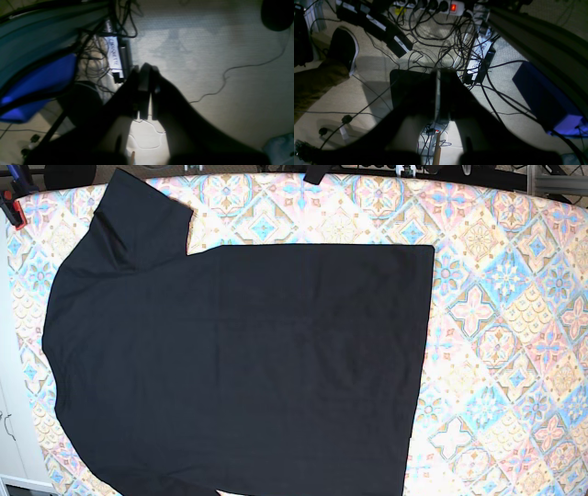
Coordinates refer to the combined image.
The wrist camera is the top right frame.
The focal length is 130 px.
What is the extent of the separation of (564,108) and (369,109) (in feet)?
3.46

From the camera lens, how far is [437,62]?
0.64m

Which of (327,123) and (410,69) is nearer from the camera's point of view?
(410,69)

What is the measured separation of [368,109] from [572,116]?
1.06m

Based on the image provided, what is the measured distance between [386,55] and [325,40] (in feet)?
1.08

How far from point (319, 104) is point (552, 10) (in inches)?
63.34

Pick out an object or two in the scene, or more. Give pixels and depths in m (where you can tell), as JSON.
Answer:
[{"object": "lit red switch", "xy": [453, 7]}, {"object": "shoe", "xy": [343, 46], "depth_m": 0.626}, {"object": "blue box", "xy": [544, 98], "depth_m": 0.164}]

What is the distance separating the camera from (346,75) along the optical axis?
2.126 ft

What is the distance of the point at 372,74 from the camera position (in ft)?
2.42

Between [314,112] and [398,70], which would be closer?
[398,70]

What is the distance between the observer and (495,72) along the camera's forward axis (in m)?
0.69

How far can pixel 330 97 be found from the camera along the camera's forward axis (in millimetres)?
904

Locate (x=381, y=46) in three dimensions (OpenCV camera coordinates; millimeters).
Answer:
(-312, -187, 628)

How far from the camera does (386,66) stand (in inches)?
27.31

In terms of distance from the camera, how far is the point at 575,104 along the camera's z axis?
0.458 feet

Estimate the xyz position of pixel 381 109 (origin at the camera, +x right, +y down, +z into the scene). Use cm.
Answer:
(-44.4, 18.4, 89.4)

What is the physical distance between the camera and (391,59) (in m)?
0.66
